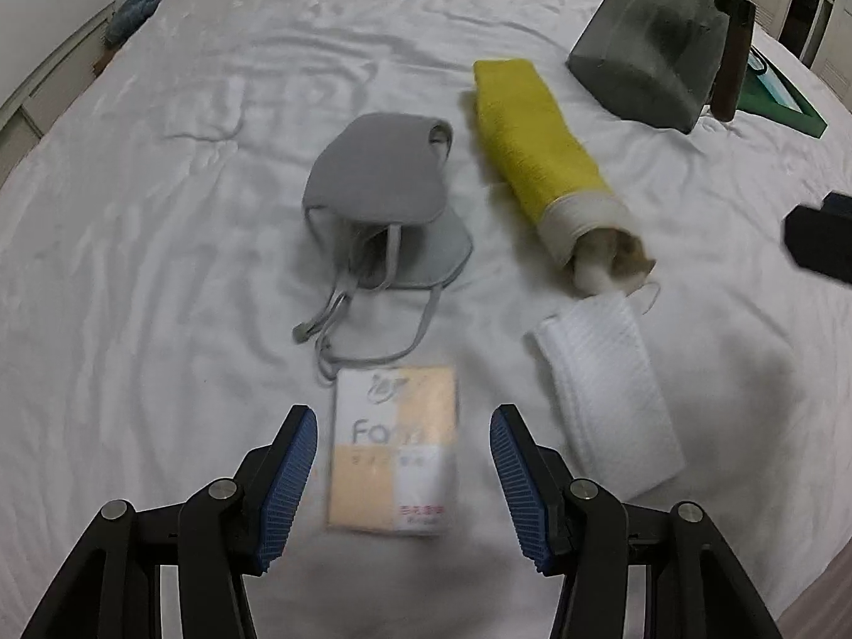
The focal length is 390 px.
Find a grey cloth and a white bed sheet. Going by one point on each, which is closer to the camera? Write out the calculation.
Grey cloth: pixel (396, 234), depth ≈ 17.7 cm
White bed sheet: pixel (144, 268), depth ≈ 21.6 cm
Depths: 17.7 < 21.6
Closer to the camera: grey cloth
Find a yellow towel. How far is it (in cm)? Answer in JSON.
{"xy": [584, 225], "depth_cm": 15.6}
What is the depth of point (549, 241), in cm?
17.4
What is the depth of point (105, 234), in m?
0.235
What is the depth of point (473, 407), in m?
0.161
